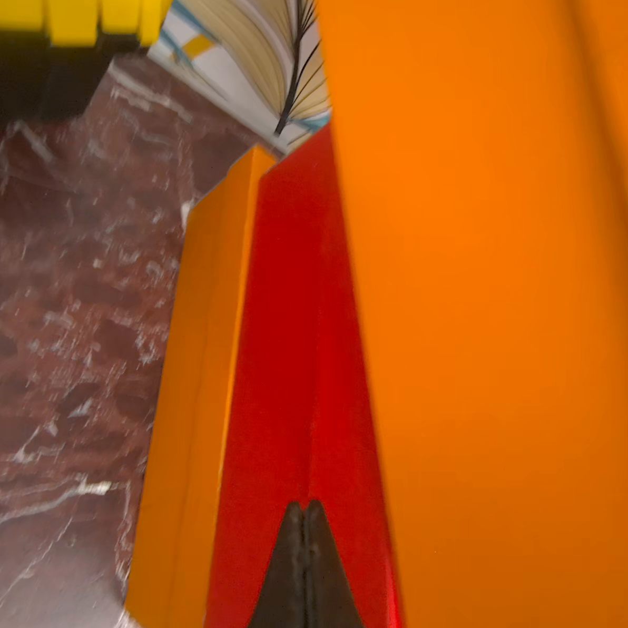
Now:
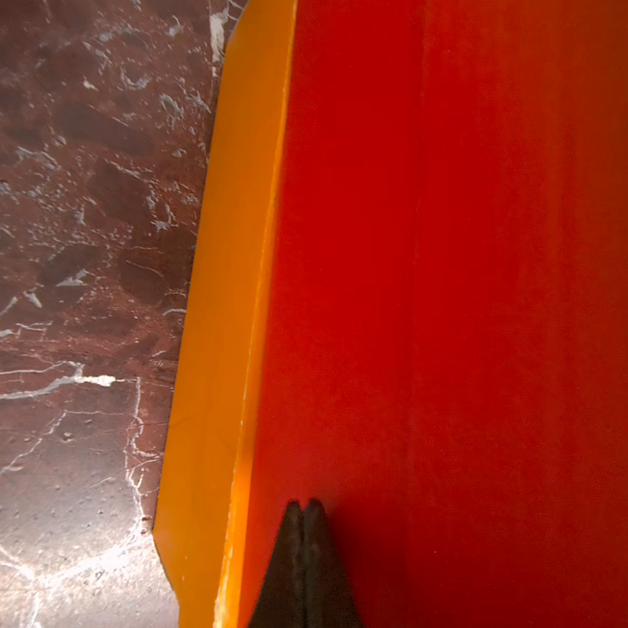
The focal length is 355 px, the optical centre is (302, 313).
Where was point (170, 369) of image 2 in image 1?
[145, 472]
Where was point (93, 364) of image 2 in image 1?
[93, 477]
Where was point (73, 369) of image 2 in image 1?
[77, 483]
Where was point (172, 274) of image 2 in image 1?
[153, 396]
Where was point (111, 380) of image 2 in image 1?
[106, 488]
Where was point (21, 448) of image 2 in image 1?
[34, 556]
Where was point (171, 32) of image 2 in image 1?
[154, 220]
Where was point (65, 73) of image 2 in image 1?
[81, 258]
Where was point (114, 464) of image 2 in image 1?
[106, 561]
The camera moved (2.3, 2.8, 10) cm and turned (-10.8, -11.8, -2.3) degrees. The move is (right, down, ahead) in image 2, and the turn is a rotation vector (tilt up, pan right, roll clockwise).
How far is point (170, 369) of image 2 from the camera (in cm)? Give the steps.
Match in image 1: (145, 472)
Lens distortion: small, but non-square pixels can throw off triangulation
Depth ≈ 23.5 cm
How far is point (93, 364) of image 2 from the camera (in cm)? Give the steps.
Match in image 1: (93, 477)
Lens distortion: small, but non-square pixels can throw off triangulation
Depth ≈ 21.1 cm
